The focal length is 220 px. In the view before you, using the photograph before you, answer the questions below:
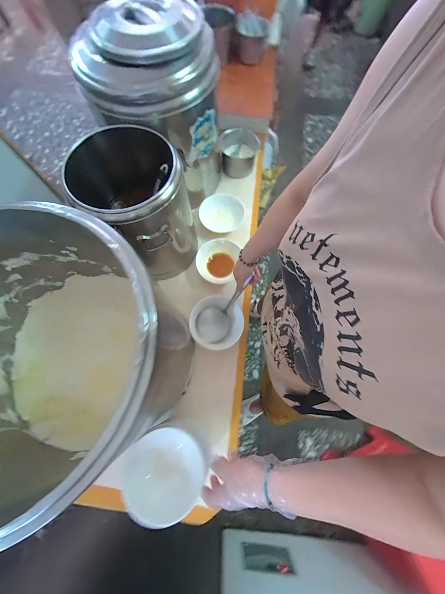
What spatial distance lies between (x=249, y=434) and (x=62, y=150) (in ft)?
8.382

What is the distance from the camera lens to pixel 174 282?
0.823 m

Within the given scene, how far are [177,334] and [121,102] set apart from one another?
61.2cm

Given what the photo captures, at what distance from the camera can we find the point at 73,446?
18.13 inches

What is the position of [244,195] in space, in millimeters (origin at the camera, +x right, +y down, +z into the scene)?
(98, -444, 956)

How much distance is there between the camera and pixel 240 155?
851 millimetres

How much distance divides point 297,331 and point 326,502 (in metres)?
0.210

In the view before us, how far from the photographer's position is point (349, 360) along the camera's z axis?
0.201 meters

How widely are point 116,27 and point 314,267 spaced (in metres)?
0.723

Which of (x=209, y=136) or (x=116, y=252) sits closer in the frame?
(x=116, y=252)

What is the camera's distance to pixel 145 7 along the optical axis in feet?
1.652

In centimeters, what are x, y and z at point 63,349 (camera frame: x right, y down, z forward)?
(-38.0, 12.7, 52.4)

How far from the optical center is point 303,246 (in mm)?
253

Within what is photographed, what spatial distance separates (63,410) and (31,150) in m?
2.397

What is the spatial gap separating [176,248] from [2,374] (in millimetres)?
546

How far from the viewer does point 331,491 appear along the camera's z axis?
0.899 ft

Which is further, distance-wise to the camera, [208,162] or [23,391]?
[208,162]

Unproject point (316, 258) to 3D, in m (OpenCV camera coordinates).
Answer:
(0.102, -0.042, 0.237)

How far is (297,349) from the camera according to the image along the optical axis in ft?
1.002

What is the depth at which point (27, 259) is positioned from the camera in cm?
44.5

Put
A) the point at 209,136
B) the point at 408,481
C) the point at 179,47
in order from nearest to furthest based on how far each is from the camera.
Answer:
the point at 408,481 → the point at 179,47 → the point at 209,136

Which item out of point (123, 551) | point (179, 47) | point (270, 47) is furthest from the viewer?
point (270, 47)

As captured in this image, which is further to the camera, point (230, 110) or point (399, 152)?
point (230, 110)
